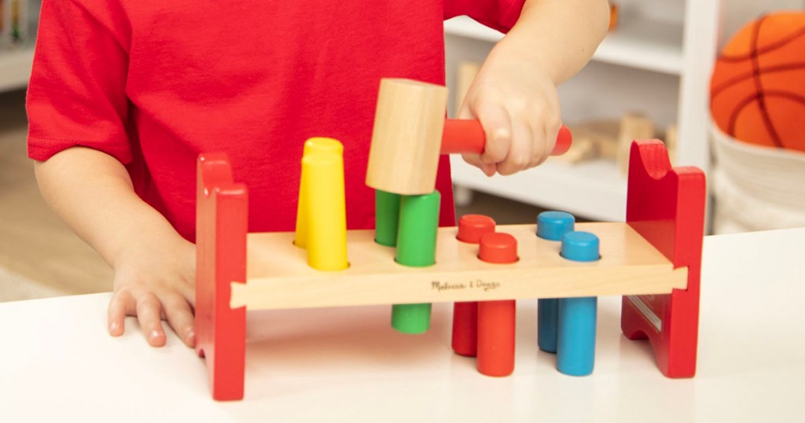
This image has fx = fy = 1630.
### Can I get the width of the wooden toy hammer?
5.6 centimetres

### length the wooden pounding bench toy please
25.7 centimetres

### Whats the length of the red wooden end support at (x=220, y=274)
12.2 centimetres

### What is the true 3D distance from the wooden pounding bench toy at (x=449, y=253) to the red wooden end support at (x=220, y=274)?
12.7 centimetres

### I'm about to grab the yellow wooden peg at (x=325, y=209). How wide is it?
2.1 centimetres

### What is the depth value of the wooden pounding bench toy?
85.2 centimetres

